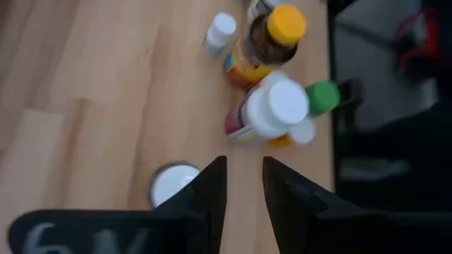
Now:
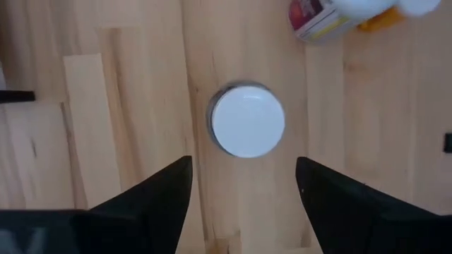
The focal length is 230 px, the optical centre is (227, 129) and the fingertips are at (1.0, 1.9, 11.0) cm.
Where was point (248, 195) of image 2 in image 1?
out of view
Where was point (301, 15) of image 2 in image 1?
[231, 125]
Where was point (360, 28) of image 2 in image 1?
[270, 143]
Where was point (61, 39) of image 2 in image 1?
[32, 94]
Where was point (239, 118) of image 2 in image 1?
[176, 189]
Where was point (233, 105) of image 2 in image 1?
[173, 179]
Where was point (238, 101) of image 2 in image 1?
[178, 177]
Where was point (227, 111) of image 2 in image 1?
[166, 185]
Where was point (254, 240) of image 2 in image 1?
out of view
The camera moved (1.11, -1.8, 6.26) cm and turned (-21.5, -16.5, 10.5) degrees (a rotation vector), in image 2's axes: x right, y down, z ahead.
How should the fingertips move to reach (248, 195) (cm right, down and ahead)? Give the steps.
Same point in image 1: out of view, so can't triangulate
Depth by eye ≈ 29.9 cm
Right of the camera = (x − centre x) × depth / focal length = (248 − 227) × 29.9 / 230 = 2.7 cm
Down from the camera = (y − centre y) × depth / focal length = (195 − 129) × 29.9 / 230 = 8.6 cm
Offset = (right, down, depth) − fingertips = (2.7, 8.6, 29.9) − (1.0, 1.9, 11.0) = (1.7, 6.7, 18.9) cm
If I closed now, would that point be between the fingertips? no
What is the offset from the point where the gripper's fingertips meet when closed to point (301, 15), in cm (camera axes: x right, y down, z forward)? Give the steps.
Same point in image 1: (231, 125)
Lens distortion: small
Without the rotation = (231, 125) rotated by (21.5, 16.5, -10.5) degrees = (294, 24)
Disparity in y = 24 − 15 = 9 px, too small to triangulate
Depth by eye ≈ 23.4 cm
Right of the camera ≈ 7.6 cm
Down from the camera ≈ -11.8 cm
Offset = (right, down, depth) − fingertips = (7.6, -11.8, 23.4) − (1.0, 1.9, 11.0) = (6.6, -13.7, 12.4) cm
If I closed now, would that point be between the fingertips? no
